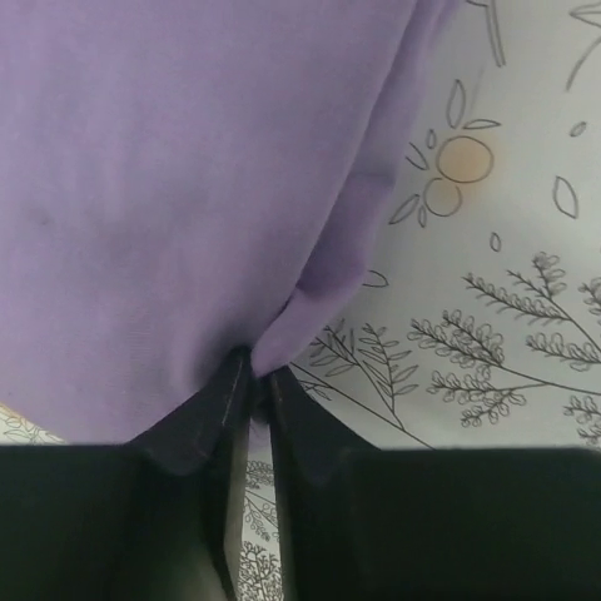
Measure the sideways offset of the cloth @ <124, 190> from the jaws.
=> 4cm to the left.
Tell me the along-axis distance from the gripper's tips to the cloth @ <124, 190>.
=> 4cm.
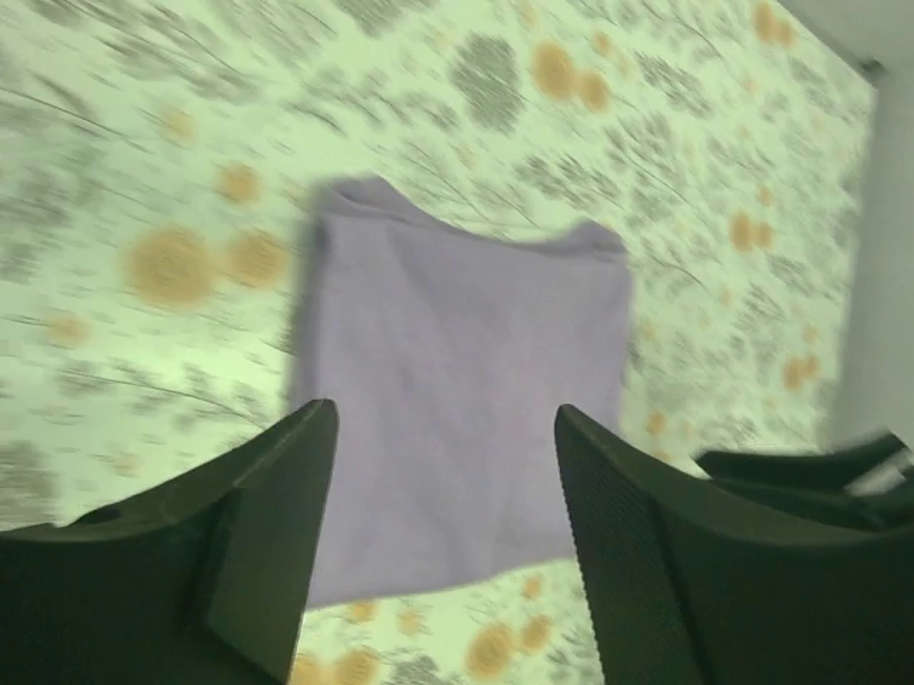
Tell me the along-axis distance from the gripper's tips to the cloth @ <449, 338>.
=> 14cm.
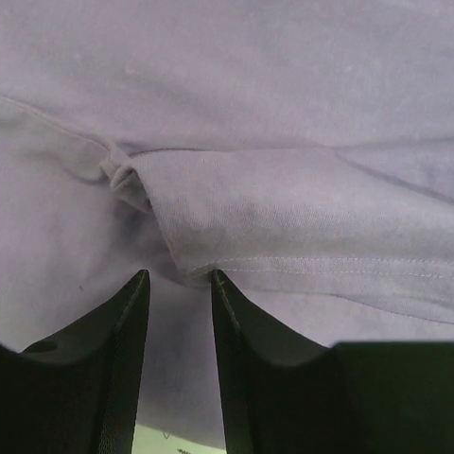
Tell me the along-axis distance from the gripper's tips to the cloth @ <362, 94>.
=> 6cm.
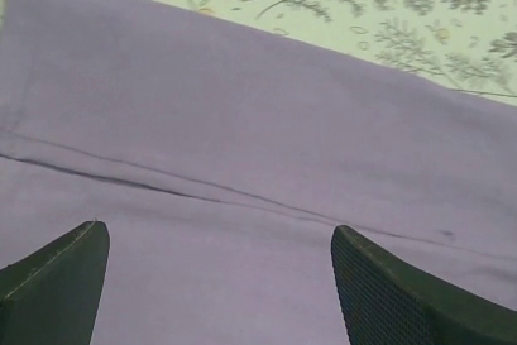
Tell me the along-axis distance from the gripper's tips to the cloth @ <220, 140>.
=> 14cm.
